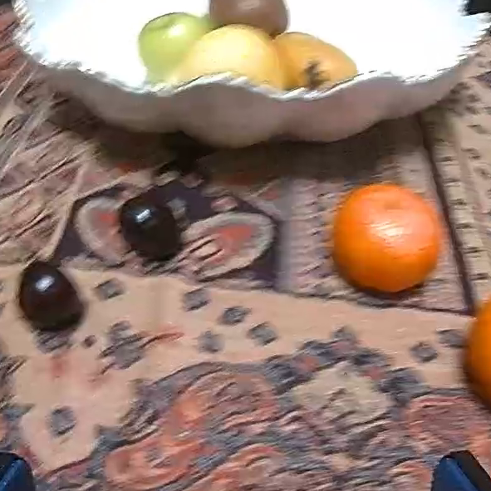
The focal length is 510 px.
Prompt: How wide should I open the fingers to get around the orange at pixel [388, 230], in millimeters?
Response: 44mm

